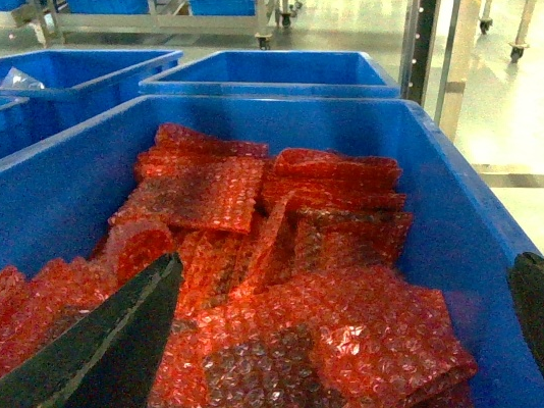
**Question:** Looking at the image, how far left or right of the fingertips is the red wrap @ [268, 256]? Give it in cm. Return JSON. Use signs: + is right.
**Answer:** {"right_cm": -4.0}

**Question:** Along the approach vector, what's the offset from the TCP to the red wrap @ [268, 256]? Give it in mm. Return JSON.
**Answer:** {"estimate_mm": 169}

